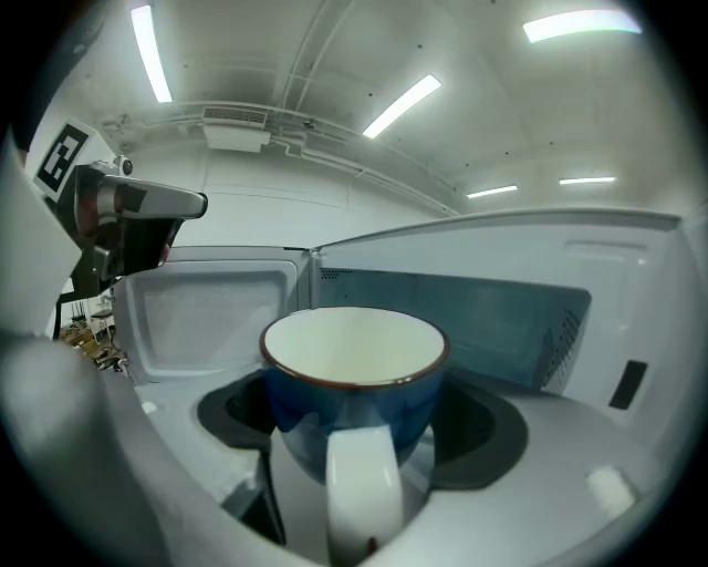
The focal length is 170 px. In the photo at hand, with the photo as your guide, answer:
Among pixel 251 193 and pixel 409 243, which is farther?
pixel 251 193

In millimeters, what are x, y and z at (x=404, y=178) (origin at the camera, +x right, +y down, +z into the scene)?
(1338, -2742, 3962)

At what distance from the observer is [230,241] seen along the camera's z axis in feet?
7.822

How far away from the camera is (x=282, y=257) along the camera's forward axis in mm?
251

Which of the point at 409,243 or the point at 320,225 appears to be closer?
the point at 409,243

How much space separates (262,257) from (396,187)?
3.951 metres

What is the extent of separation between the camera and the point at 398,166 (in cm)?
380.9

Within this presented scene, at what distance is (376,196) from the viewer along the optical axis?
12.086 feet

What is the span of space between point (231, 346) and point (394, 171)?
4775 millimetres

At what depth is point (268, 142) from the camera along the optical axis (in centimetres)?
198.5

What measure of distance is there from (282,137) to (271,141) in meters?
0.193

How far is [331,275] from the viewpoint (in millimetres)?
287

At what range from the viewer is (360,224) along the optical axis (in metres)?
3.541

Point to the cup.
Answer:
[354, 349]

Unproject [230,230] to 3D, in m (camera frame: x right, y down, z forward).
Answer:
(-2.064, -0.844, 2.359)

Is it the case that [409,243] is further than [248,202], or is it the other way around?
[248,202]

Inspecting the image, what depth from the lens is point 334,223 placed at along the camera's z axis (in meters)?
3.254

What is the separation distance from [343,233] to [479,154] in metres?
3.842
